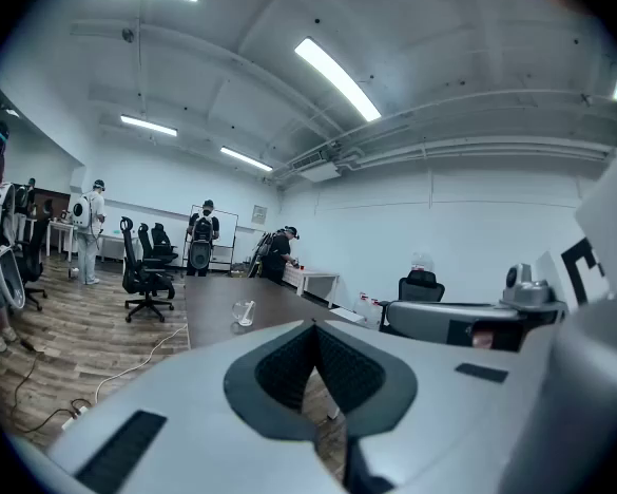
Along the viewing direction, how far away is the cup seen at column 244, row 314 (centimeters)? 71.9 cm
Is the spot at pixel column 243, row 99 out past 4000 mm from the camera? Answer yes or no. no
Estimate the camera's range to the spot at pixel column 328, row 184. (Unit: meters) 4.074 m
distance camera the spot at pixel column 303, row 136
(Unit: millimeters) 3196 mm
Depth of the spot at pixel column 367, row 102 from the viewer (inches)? 56.0 in
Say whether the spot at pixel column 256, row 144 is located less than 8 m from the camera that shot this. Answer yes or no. yes
